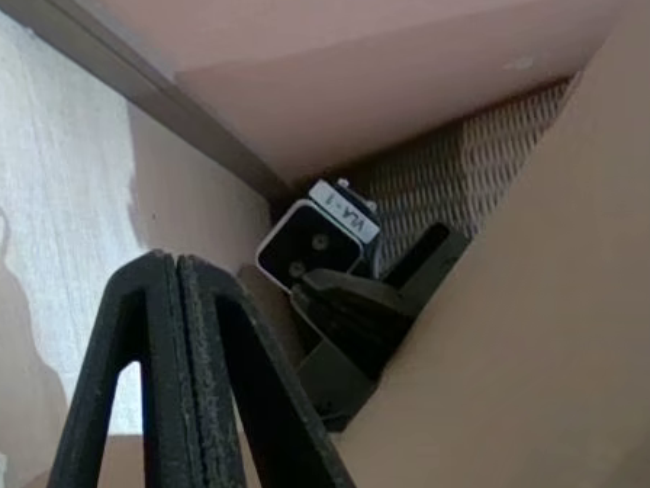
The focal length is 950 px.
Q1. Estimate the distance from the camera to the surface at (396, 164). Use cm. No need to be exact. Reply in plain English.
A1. Along the camera's viewing axis, the surface at (396, 164) is 115 cm out.

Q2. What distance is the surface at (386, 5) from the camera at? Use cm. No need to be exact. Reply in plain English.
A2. The surface at (386, 5) sits 77 cm from the camera.

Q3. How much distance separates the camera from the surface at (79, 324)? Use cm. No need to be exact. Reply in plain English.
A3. The surface at (79, 324) is at a depth of 54 cm.

